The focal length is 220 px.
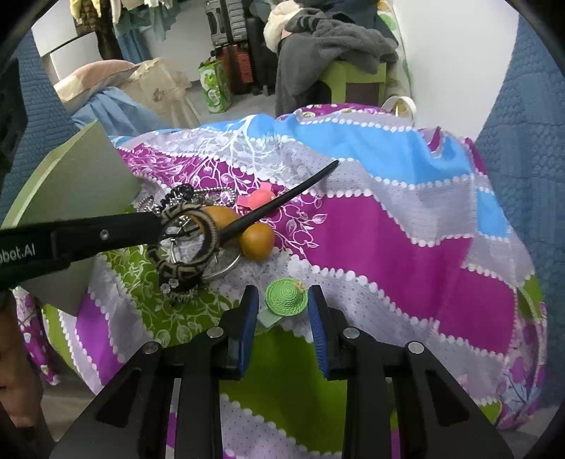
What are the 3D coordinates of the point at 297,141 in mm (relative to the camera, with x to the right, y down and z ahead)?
(17, -93, 200)

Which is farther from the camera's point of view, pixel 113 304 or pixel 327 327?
pixel 113 304

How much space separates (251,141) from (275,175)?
6.7 cm

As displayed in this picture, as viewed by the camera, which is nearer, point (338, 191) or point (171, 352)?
point (171, 352)

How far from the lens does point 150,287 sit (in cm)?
14.6

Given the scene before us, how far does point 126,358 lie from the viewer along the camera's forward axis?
11.2 centimetres

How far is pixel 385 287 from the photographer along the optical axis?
0.13 m

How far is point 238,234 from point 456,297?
0.17 meters

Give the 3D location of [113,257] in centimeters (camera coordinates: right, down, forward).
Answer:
(-16.3, 2.2, 16.5)

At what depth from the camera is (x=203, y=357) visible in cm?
6.4

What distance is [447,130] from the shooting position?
363mm

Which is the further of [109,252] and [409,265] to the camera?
[109,252]

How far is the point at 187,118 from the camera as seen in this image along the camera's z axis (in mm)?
707

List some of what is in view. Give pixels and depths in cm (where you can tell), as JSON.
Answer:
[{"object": "pink clip", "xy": [257, 199], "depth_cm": 18.0}, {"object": "bedspread", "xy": [406, 225], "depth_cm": 16.1}, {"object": "metal ring", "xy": [226, 268]}, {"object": "black hair stick", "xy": [278, 204], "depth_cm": 15.9}, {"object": "green hat clip", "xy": [285, 296], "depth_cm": 11.3}]

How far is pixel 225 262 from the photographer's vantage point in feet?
0.53

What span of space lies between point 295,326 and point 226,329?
0.211 ft

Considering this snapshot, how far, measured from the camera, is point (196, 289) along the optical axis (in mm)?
150

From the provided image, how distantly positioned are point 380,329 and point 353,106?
25.9 centimetres
